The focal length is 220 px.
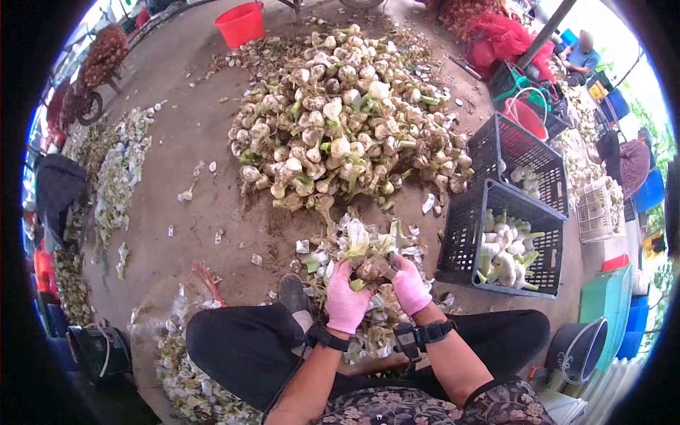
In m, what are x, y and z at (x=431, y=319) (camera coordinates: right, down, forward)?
(0.132, 0.184, 0.315)

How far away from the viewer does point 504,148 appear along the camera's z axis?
74.6 cm

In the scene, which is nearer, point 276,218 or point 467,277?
point 467,277

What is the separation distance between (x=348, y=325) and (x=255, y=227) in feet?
1.617

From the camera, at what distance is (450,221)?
27.51 inches

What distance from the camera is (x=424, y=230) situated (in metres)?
0.706

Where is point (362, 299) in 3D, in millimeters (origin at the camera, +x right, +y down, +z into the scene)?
(17, 152, 346)

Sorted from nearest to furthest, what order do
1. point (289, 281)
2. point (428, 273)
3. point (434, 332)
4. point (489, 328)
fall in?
point (434, 332) < point (489, 328) < point (289, 281) < point (428, 273)

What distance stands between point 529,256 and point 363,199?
62.9 centimetres

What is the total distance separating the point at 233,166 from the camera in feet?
2.402

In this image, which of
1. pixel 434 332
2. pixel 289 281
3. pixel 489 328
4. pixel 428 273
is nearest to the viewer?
pixel 434 332

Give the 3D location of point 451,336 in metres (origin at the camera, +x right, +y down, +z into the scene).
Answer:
(0.171, 0.219, 0.300)

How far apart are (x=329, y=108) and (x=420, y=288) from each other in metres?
0.505

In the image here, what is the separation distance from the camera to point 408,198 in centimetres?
73.5

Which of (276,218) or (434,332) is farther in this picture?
(276,218)

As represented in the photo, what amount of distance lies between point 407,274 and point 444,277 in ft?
1.181

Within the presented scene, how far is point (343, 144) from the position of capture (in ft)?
1.864

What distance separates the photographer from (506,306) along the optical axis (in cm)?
65.6

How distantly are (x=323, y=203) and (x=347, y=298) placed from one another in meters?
0.372

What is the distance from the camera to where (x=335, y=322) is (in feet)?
1.099

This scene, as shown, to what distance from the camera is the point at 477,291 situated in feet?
2.142

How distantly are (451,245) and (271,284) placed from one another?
0.594 meters

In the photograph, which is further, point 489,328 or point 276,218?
point 276,218
